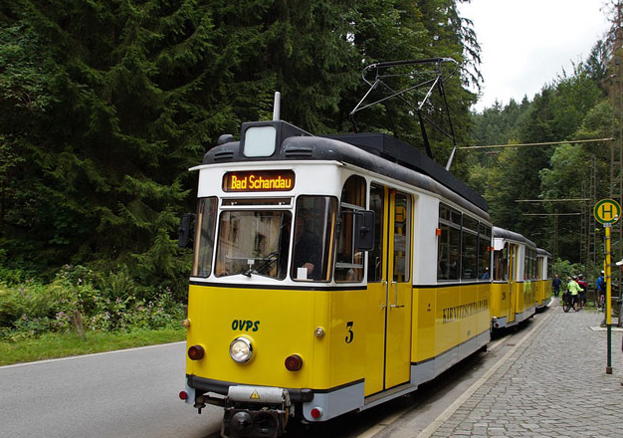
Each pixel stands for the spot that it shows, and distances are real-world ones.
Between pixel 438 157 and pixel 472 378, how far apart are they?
25112 millimetres

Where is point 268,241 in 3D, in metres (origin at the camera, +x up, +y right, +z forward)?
(-0.23, -0.44, 6.12)

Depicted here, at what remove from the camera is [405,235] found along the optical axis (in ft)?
25.5

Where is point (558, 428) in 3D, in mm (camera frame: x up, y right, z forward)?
(-2317, 2733, 6712)

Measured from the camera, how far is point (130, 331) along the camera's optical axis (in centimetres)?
1480

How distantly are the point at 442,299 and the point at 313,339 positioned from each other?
3747mm

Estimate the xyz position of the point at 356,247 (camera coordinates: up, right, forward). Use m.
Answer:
(-0.28, 0.45, 6.05)

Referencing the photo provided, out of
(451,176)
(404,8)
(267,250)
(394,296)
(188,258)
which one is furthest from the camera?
(404,8)

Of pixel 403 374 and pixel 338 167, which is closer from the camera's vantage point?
pixel 338 167

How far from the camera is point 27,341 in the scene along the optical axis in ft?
39.2

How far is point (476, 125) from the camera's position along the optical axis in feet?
134

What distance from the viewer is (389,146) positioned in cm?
816

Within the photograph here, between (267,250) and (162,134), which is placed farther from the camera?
(162,134)

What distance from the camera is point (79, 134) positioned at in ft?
58.1

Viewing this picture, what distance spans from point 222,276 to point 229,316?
425mm

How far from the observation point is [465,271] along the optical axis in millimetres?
10649

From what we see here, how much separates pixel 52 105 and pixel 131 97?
2186 mm

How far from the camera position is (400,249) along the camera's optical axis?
766 cm

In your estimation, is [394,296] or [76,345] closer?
[394,296]

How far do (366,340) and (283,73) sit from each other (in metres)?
17.5

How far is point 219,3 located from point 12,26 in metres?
6.25

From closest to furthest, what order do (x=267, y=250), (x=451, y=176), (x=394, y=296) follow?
(x=267, y=250), (x=394, y=296), (x=451, y=176)

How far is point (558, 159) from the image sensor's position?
7561 cm
